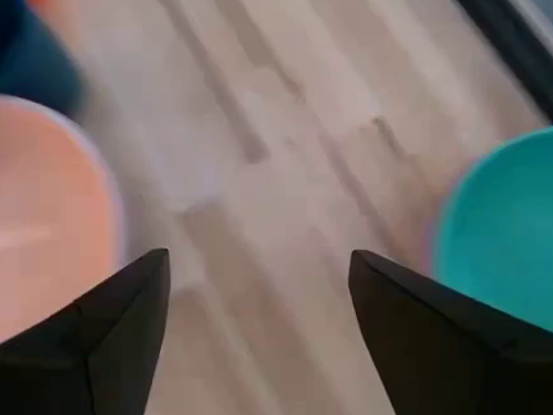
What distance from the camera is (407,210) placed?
1.054 ft

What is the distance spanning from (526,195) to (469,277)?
65 millimetres

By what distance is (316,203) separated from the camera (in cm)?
32.2

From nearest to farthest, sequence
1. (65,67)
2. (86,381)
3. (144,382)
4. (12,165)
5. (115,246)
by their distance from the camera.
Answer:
1. (86,381)
2. (144,382)
3. (115,246)
4. (12,165)
5. (65,67)

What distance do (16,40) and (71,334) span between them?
31.7cm

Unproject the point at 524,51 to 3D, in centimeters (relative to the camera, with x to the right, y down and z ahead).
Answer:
(17.8, -11.3, 32.4)

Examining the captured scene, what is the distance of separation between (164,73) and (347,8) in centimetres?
15.8

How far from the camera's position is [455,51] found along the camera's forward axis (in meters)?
0.337

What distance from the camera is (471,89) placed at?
333 millimetres

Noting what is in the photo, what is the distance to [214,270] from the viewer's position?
314 mm

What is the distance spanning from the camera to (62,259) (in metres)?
0.298

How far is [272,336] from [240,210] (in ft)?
0.314

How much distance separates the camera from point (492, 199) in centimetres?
28.8

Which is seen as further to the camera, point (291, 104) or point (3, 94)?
point (291, 104)

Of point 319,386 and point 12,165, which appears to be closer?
point 12,165

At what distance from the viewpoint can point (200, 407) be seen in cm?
30.1

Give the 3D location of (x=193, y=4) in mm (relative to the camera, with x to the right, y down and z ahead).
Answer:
(-70, -172, 343)

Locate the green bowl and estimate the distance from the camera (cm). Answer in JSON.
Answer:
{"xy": [545, 232], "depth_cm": 30.8}
